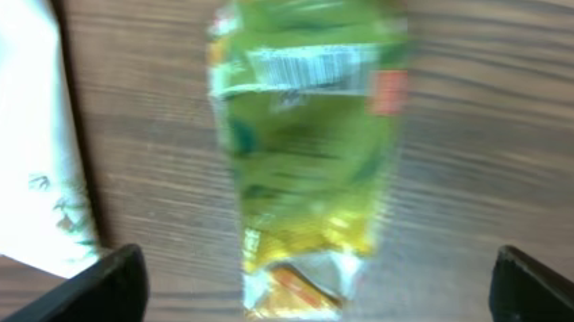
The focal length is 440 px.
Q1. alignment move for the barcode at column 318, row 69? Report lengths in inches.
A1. right by 0.0 in / up by 1.0 in

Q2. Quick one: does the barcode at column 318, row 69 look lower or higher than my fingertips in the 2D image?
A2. higher

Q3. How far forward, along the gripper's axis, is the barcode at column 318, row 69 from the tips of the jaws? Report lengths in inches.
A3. 2.4 in

